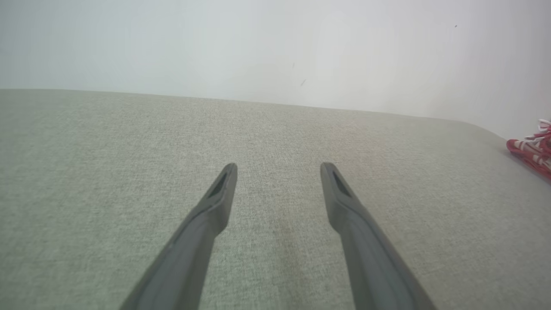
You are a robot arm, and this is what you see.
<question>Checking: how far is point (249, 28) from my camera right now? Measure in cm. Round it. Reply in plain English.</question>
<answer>Point (249, 28) is at a depth of 42 centimeters.</answer>
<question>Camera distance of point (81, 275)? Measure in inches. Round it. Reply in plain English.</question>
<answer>Point (81, 275) appears at a camera distance of 4 inches.</answer>
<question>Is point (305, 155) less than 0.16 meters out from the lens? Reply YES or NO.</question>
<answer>NO.</answer>
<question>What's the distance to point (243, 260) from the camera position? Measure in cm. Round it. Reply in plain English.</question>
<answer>In this image, the depth of point (243, 260) is roughly 12 centimeters.</answer>
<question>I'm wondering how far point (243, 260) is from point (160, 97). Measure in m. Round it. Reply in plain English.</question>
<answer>The 3D distance between point (160, 97) and point (243, 260) comes to 0.26 meters.</answer>
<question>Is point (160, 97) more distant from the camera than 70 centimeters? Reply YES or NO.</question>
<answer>NO.</answer>
